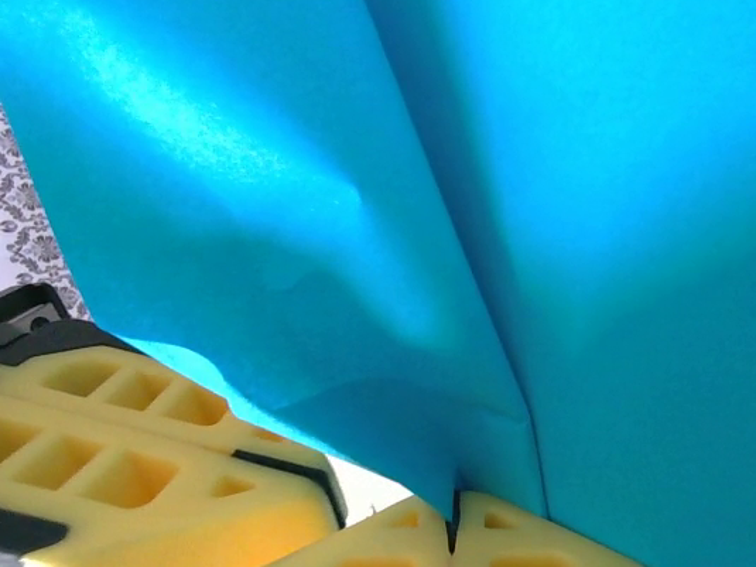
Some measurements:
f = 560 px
the paper @ 423,250 lateral offset from jaws: 0.4 centimetres left
